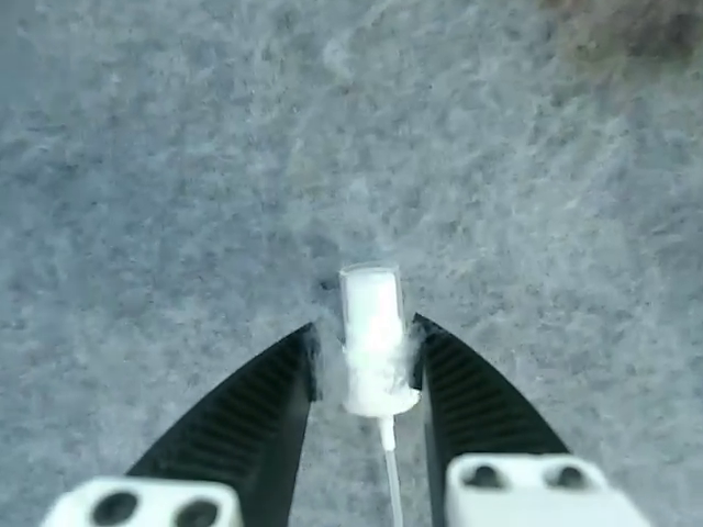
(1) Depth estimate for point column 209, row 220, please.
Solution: about 6.0 inches
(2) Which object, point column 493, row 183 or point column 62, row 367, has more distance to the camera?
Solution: point column 62, row 367
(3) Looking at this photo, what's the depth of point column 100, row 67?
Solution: about 5.7 inches
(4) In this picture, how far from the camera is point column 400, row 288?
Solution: about 6.0 inches
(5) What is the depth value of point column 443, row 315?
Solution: about 6.1 inches
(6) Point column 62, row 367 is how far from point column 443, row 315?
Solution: about 5.1 inches
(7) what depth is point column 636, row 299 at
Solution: about 5.8 inches
